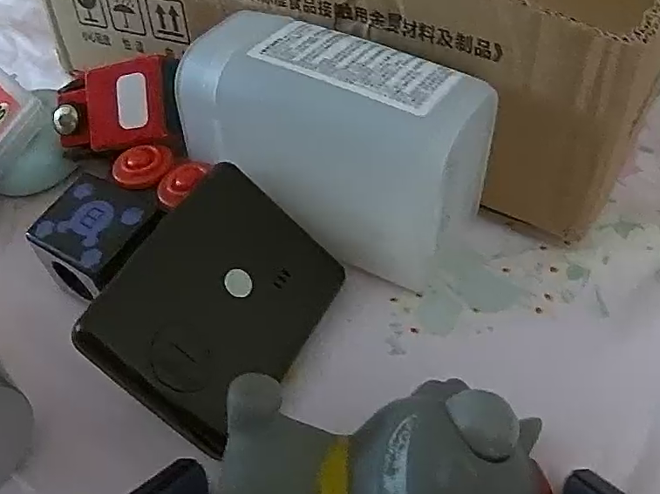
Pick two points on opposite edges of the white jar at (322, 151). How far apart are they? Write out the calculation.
Actual size ≈ 5.4 cm
Opposite edges: (296, 220), (365, 39)
Apparent size = √((365 − 296)² + (220 − 39)²) = 194 px
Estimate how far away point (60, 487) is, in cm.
15.3
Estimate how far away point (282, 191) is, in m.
0.18
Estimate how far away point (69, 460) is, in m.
0.16
